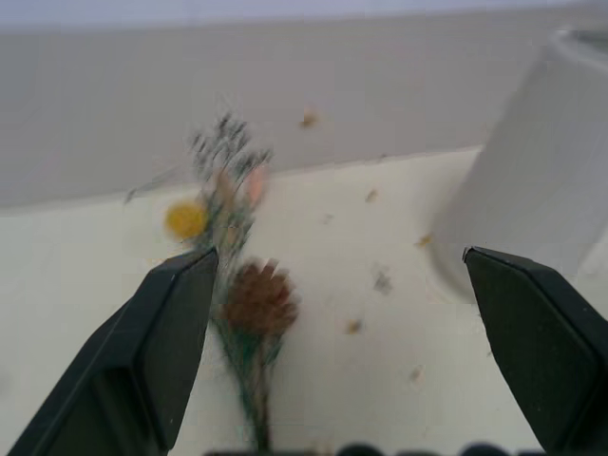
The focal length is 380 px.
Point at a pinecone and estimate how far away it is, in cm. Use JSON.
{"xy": [260, 308], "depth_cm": 20.6}
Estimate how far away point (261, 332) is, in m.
0.20
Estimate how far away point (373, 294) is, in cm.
23.3
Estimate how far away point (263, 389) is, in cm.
18.7
